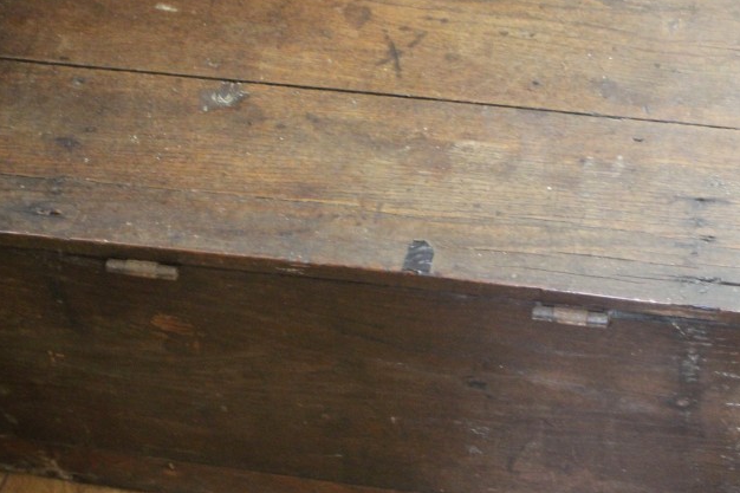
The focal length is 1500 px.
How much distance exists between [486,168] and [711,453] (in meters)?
0.32

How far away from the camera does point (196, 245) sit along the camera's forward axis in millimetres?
1213

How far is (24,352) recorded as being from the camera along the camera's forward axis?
4.51ft

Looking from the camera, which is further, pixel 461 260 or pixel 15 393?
pixel 15 393

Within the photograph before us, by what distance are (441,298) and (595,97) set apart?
233mm

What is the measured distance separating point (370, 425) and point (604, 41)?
0.40 meters

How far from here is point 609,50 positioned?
1.33 m

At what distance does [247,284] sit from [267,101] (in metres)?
0.17

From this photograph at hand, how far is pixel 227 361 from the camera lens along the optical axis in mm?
1327

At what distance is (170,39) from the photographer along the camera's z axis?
1374 mm

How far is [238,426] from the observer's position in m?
1.40

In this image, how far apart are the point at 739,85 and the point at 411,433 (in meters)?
0.42

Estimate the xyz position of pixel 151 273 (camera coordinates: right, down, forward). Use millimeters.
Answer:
(-181, 23, 1246)

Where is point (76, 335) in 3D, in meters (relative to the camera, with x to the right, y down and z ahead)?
(-0.26, 0.08, 1.34)

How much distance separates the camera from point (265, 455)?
4.68 ft

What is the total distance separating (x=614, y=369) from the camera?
124cm

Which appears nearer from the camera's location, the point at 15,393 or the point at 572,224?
the point at 572,224

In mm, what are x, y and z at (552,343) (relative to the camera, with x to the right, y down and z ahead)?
(150, 79, 1226)

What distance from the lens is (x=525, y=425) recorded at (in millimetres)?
1313

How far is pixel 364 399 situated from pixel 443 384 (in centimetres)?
8
